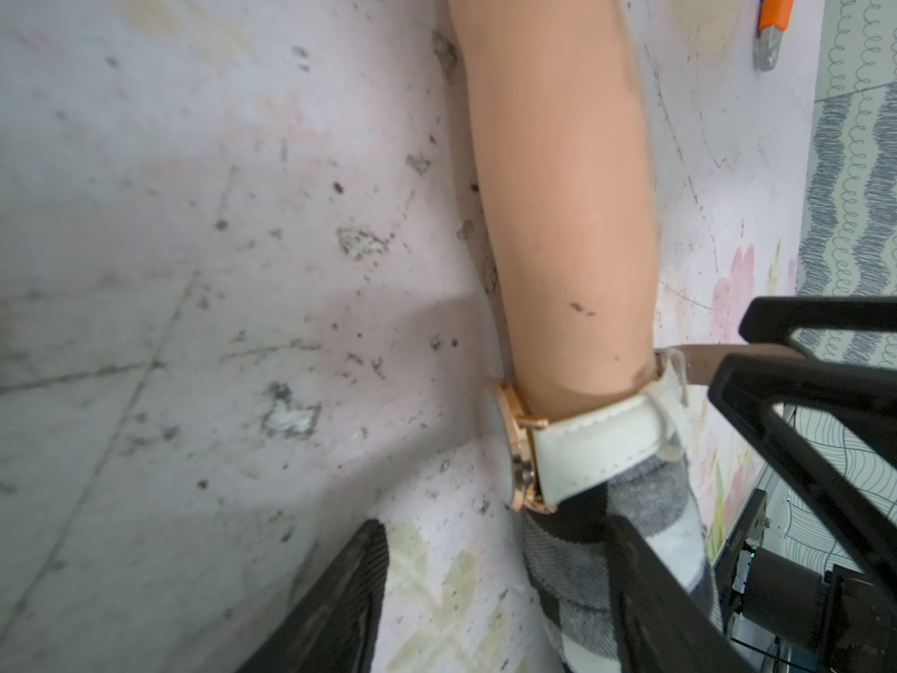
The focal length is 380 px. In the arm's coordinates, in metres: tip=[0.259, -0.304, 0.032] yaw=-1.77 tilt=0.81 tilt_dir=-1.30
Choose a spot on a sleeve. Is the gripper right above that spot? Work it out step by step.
Sleeve: at (570, 559)
Going straight down, the gripper lands at: (446, 505)
Error right in the picture ~ 0.018 m
Error up in the picture ~ -0.008 m
Picture right, in the arm's axes = (cos(yaw), sin(yaw)) = (cos(-1.77), sin(-1.77)) = (-0.198, -0.980)
Picture up, in the arm's axes = (-sin(yaw), cos(yaw)) = (0.980, -0.198)
Move = error right * picture right + error up * picture up = 0.018 * (-0.198, -0.980) + (-0.008) * (0.980, -0.198) = (-0.011, -0.016) m
Goal = tip + move = (0.259, -0.304) + (-0.011, -0.016) = (0.248, -0.320) m
Length of the move = sqrt((-0.011)**2 + (-0.016)**2) = 0.019 m
Lined up (within 0.02 m)? 0.019 < 0.02, so yes
